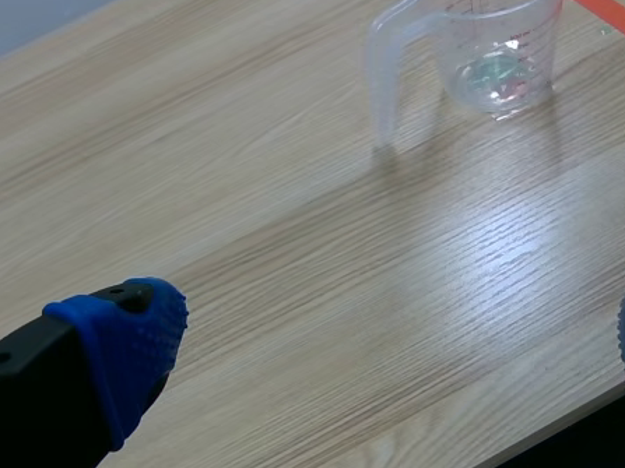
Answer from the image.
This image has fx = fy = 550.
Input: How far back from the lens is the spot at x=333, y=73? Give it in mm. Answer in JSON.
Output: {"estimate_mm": 449}
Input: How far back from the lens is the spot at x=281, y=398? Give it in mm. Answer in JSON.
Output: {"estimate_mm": 299}
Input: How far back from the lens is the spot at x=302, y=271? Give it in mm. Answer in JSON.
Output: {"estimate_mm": 345}
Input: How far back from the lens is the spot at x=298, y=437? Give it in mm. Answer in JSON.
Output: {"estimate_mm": 283}
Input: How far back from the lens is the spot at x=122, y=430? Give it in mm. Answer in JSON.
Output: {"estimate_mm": 93}
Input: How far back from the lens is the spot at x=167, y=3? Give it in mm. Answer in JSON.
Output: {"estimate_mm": 589}
